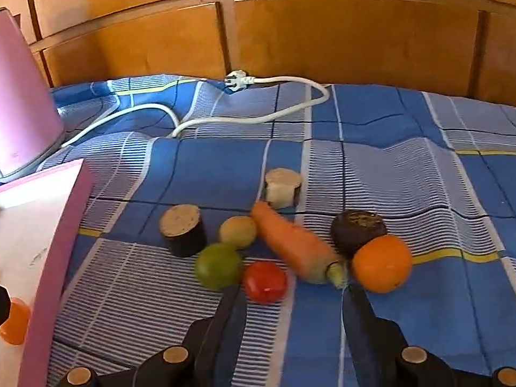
- If this photo were printed on thin paper and viewed through the back against a light, would the carrot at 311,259 appear to the left or right of the green fruit at 219,266?
= left
- If the orange at 382,264 tows the red tomato at 263,280 behind it, which way is the pair heading in the image, left or right?
= right
- Suppose the carrot got nudged directly away from the green fruit at 219,266. Would it move to the right or left in the image?
= right
